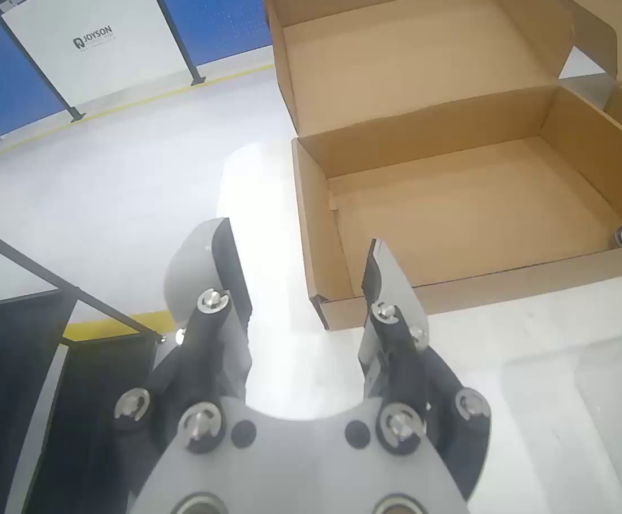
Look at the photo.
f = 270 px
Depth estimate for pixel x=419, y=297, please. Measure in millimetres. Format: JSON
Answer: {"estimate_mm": 208}
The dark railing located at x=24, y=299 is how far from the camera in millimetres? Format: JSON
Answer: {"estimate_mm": 718}
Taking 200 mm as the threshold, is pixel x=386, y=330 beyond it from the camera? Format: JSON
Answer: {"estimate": false}
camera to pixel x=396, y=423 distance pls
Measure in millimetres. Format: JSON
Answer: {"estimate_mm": 62}
